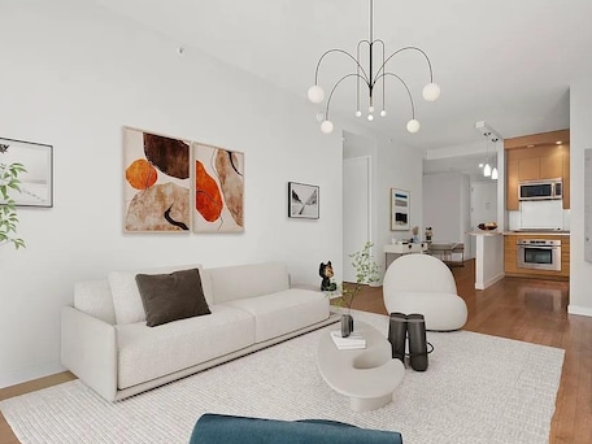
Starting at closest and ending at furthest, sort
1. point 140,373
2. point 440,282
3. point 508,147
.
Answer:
1. point 140,373
2. point 440,282
3. point 508,147

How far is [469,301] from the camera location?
4870 mm

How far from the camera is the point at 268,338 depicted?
3.19 m

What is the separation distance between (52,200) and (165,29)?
1.86 metres

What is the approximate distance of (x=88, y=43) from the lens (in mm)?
3068

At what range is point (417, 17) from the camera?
2941 millimetres

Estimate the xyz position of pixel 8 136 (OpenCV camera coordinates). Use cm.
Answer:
(-200, -60, 269)

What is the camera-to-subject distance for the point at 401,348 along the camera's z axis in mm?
2626

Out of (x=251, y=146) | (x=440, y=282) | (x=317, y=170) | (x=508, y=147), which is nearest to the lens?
(x=440, y=282)

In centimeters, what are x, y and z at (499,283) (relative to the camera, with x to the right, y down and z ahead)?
(391, 118, 634)

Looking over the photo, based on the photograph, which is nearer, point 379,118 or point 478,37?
point 478,37

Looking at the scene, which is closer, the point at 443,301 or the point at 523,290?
the point at 443,301

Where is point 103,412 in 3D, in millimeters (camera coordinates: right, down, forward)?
(-1135, 1137, 2207)

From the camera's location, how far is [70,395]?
2.45 meters

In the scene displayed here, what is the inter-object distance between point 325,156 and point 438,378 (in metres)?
3.67

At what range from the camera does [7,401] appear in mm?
2414

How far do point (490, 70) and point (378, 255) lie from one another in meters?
3.57

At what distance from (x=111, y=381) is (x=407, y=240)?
593 cm

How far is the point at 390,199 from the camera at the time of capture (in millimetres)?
6709

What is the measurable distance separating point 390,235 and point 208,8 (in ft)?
16.4

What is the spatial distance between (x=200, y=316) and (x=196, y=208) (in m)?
1.24

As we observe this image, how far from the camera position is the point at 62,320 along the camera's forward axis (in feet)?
9.12

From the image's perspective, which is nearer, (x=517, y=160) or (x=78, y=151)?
(x=78, y=151)
